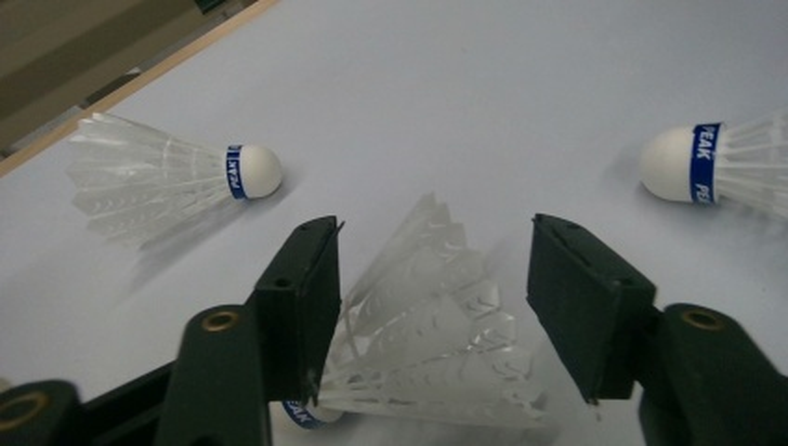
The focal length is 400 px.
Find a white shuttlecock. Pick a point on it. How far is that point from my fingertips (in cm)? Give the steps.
Where the fingertips would meet: pixel (428, 249), depth ≈ 11.4 cm
White shuttlecock: pixel (149, 179), depth ≈ 17.3 cm
Ahead = object depth - fingertip depth = 17.3 - 11.4 = 5.9 cm
Right of the fingertips ≈ -11.5 cm
Down from the fingertips ≈ -2.6 cm
Distance = √(ahead² + right² + down²) = √(5.9² + (-11.5)² + (-2.6)²) = 13.2 cm
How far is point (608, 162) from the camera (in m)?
0.16
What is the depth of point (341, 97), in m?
0.24
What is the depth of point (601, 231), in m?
0.14
